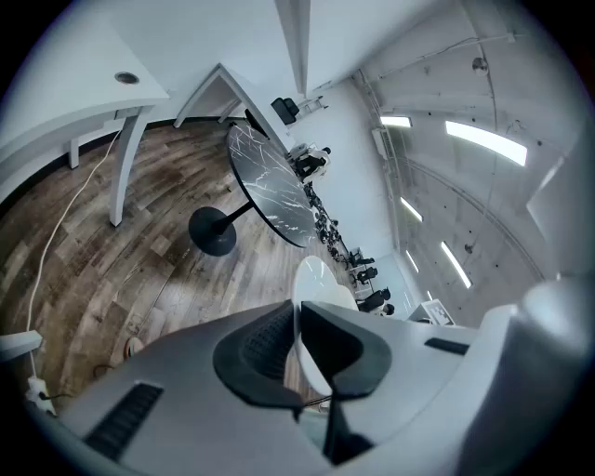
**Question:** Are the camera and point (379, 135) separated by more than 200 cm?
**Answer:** yes

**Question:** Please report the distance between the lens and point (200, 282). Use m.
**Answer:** 0.802

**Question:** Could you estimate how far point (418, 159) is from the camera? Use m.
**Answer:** 2.847

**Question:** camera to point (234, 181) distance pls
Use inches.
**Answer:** 59.3

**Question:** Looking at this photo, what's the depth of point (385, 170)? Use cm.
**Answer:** 434.5

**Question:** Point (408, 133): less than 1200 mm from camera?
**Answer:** no

